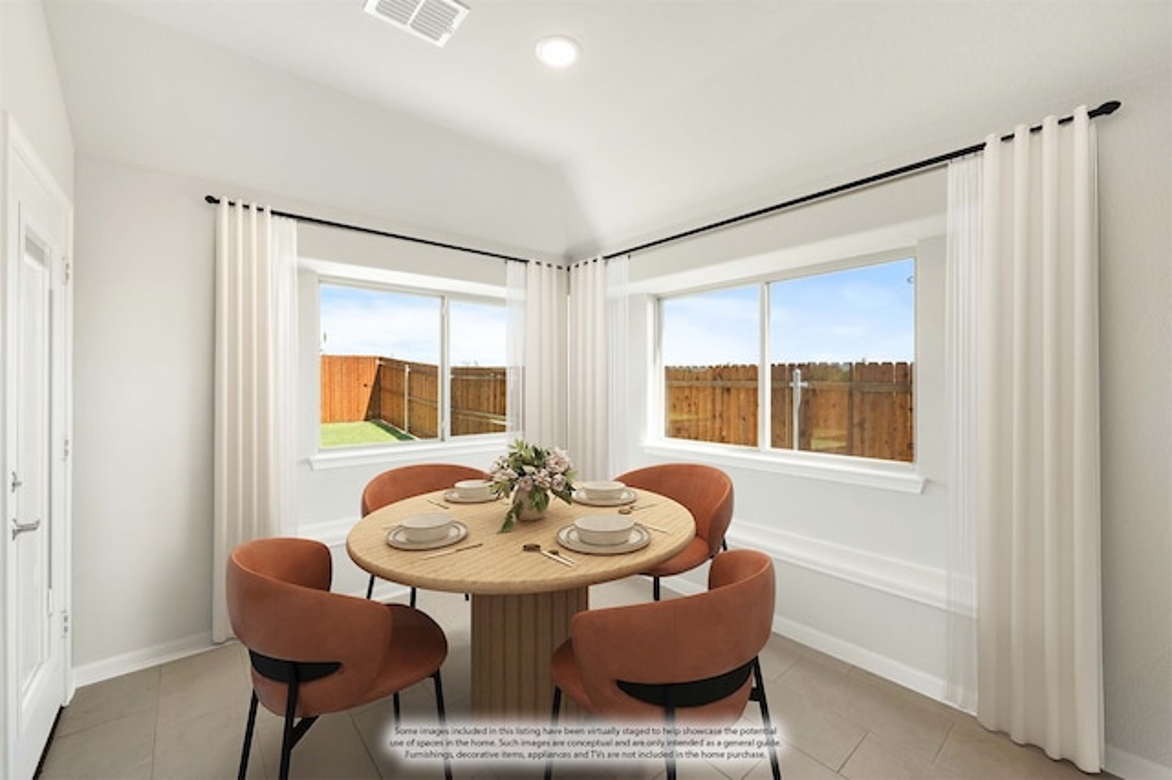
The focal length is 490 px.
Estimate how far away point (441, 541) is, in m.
1.703
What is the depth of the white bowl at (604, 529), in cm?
164.3
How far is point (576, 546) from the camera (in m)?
1.665
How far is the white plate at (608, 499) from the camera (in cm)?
223.4
